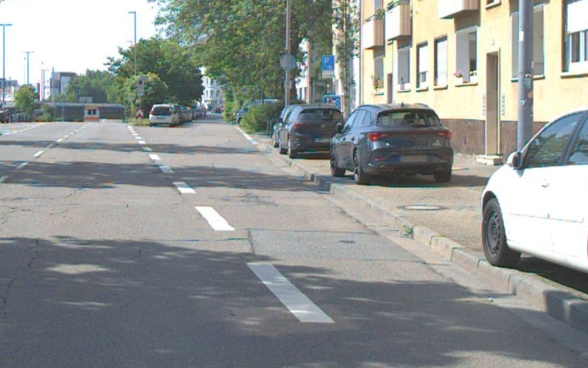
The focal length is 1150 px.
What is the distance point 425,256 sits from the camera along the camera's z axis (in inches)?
496

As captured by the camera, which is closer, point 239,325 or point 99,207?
point 239,325

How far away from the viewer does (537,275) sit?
1033 cm

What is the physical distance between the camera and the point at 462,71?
104 ft

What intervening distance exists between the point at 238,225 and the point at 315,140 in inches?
671

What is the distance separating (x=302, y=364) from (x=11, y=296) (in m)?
2.84

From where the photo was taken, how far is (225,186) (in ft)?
70.5

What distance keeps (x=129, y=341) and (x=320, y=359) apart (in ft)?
4.00

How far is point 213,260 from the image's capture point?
11520 millimetres

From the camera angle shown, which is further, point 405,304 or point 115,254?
point 115,254

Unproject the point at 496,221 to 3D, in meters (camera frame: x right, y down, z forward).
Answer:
(1.91, 0.33, 11.32)

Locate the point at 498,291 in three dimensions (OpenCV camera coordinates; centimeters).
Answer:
(177, 88, 1041)

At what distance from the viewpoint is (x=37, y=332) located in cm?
752

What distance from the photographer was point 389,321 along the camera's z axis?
8.52 meters

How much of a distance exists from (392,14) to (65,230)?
27.5 m

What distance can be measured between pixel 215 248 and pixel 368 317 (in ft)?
13.2

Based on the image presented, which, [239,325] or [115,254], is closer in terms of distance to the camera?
[239,325]

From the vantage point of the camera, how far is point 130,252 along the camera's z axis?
11.7m

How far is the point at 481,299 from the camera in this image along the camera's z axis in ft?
32.2

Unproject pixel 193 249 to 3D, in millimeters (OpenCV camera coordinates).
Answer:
(-1079, 660, 12301)

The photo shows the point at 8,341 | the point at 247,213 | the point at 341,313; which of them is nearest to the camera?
the point at 8,341

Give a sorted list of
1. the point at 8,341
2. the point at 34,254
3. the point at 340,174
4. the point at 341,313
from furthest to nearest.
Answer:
the point at 340,174
the point at 34,254
the point at 341,313
the point at 8,341

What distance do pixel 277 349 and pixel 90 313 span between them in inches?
65.1
